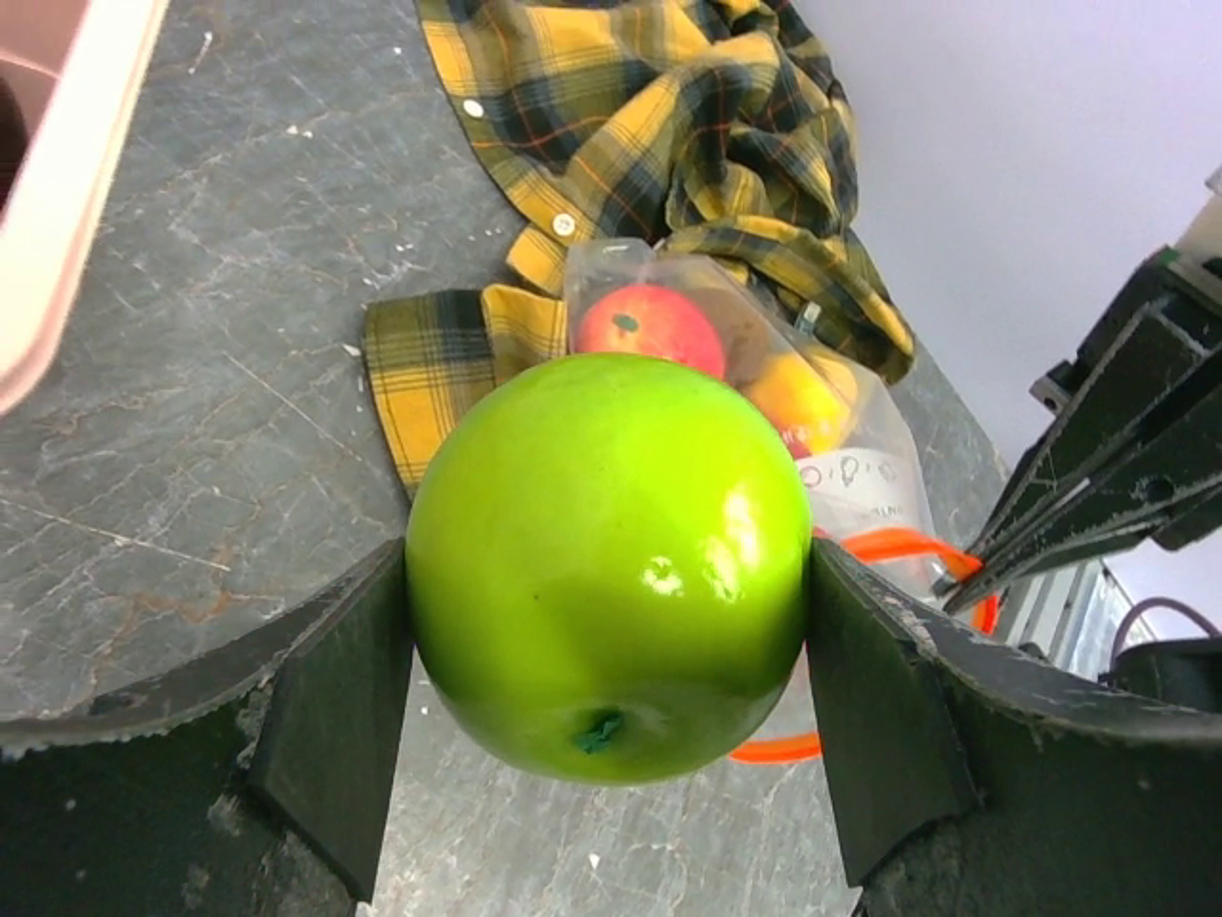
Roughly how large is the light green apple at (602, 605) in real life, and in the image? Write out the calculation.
Actual span ≈ 7.4 cm
Edges: (589, 780), (623, 354)
Span in the image = √((623 − 589)² + (780 − 354)²) = 427 px
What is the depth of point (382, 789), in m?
0.118
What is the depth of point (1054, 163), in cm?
61.0
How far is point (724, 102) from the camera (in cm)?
46.5
